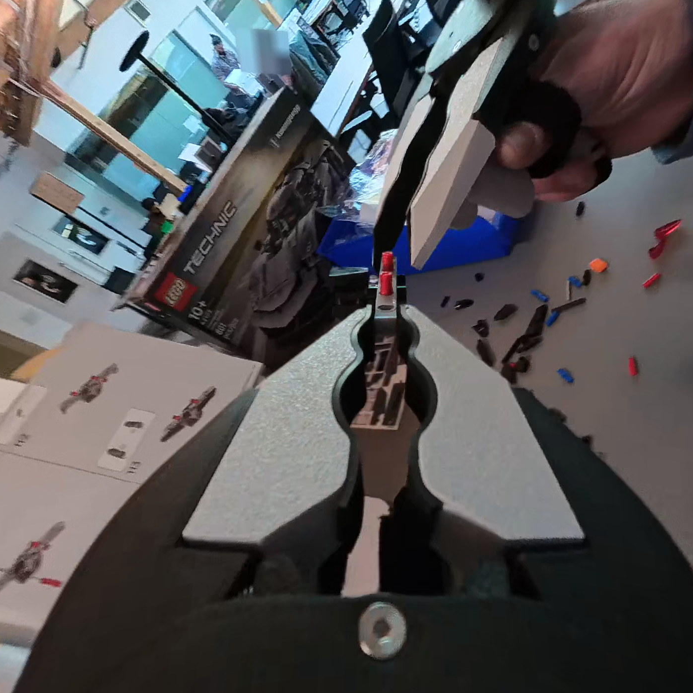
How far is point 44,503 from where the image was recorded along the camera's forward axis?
13.12 inches

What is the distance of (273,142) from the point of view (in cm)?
61.3

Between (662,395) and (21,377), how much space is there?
1.826 ft

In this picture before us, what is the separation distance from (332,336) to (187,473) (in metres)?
0.053

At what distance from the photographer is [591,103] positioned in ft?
0.612

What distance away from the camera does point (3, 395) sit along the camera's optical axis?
15.34 inches

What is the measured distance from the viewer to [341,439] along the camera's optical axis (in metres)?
0.081

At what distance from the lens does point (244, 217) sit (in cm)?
59.7

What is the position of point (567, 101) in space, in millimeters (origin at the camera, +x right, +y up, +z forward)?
(100, 111, 174)

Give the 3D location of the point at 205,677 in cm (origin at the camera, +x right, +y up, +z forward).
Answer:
(-1.6, -3.7, 4.6)

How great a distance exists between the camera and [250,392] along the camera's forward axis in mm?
97

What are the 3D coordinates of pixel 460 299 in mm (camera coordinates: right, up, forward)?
(145, 59, 494)

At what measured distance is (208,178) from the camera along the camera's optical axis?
4418 millimetres

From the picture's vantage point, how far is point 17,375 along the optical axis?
408 millimetres

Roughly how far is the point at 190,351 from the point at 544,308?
35.7cm

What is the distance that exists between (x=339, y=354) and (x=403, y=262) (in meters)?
0.482

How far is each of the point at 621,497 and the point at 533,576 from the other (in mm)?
24

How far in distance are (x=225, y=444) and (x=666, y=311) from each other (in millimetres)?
367
